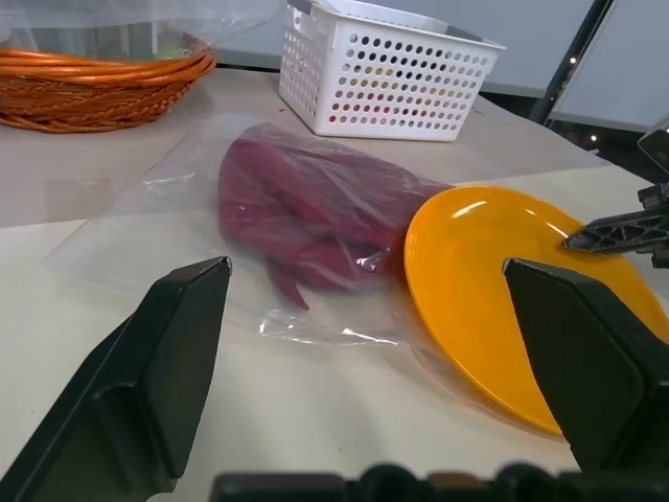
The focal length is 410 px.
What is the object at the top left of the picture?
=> It is a brown woven basket with clear plastic above it.
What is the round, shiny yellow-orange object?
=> A plate
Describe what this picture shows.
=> A gripper's dark jaws are open over a pale table holding a dark red item in a clear plastic bag, a yellow plate, a white perforated basket and a brown woven basket, with part of another gripper at the right.
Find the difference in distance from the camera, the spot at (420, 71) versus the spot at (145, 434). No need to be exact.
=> around 0.42 meters
